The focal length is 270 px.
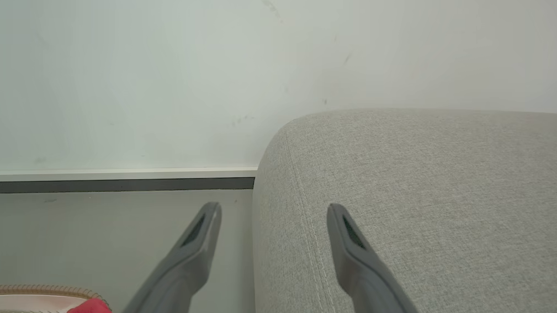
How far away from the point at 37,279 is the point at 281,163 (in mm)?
556

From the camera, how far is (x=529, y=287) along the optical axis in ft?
0.504

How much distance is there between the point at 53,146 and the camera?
2.061ft

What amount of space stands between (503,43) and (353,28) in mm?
339

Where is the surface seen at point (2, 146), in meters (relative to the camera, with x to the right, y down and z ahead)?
(-0.648, -0.027, 0.612)

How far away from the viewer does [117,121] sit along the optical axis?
2.015 ft

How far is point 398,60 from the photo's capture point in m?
0.603

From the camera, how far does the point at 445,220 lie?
0.201 m

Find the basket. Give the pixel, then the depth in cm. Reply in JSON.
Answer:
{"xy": [8, 290], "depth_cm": 32.6}

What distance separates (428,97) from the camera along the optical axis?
2.149 ft

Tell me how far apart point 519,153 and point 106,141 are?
744 millimetres

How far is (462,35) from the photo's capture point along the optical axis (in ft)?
1.913

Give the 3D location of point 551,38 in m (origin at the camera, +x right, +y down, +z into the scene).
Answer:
(0.595, -0.259, 0.597)

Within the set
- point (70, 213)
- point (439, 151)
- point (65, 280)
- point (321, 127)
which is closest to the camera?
point (439, 151)

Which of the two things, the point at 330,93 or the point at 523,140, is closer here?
the point at 523,140

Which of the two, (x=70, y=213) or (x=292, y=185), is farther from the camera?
(x=70, y=213)

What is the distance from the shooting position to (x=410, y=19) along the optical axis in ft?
1.833

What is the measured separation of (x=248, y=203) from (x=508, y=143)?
21.68 inches
